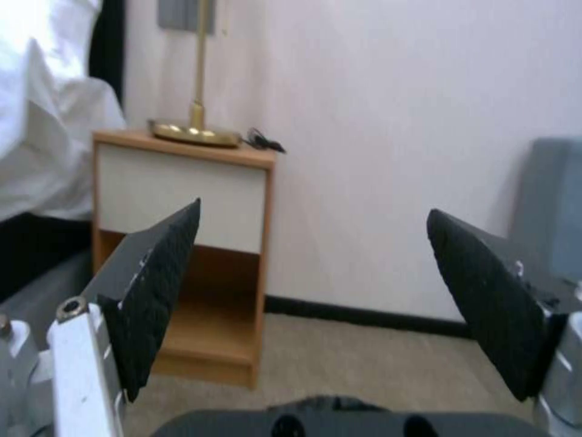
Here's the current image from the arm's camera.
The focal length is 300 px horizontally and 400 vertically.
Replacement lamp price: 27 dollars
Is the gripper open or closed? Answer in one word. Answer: Open
From where the camera sits, does the point at (262, 237) lie nearer than the point at (292, 196)? (yes/no) Answer: Yes.
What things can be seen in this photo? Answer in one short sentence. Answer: There is a wooden nightstand with a white drawer, a brass lamp, a black cord, white bedding and a gripper's dark fingers.
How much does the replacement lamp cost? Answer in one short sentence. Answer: The replacement lamp costs 27 dollars.
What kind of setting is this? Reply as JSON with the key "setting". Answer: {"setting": "bedroom"}
